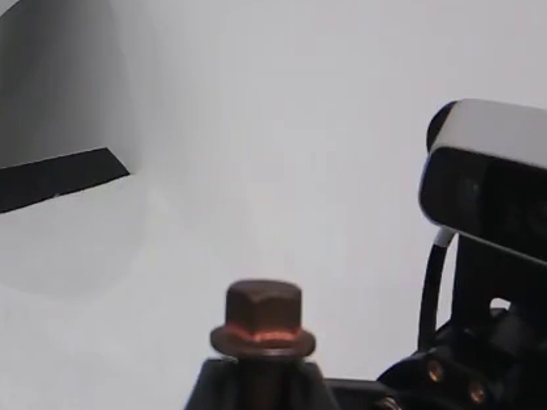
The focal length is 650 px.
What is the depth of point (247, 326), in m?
0.102
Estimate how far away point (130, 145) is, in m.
0.699
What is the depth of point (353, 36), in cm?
56.4
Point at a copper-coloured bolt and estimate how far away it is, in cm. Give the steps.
Position in the image: (262, 327)
Edges: (262, 358), (264, 281)
Size in the image = sqrt((264 - 262)**2 + (358 - 281)**2) = 77 px
Physical size ~ 1.2 cm
Distance = focal length * physical size / size in the image = 650 * 1.2 / 77 = 10.1 cm
